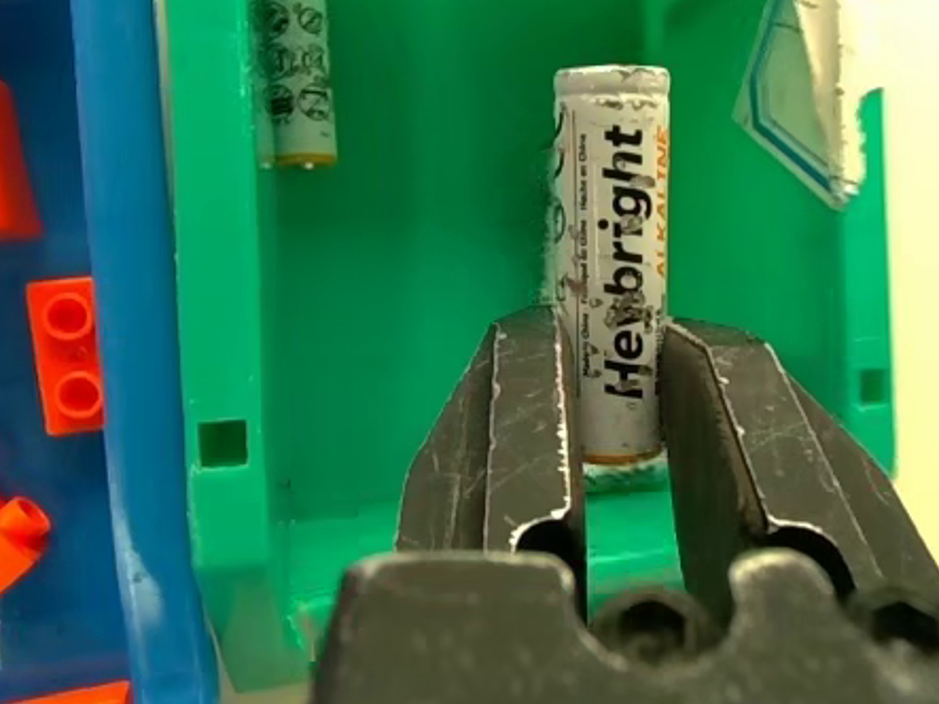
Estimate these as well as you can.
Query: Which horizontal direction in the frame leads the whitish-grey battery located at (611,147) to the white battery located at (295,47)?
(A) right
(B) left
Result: B
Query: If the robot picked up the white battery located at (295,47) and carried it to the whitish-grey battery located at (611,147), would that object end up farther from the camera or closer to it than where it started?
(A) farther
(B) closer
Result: B
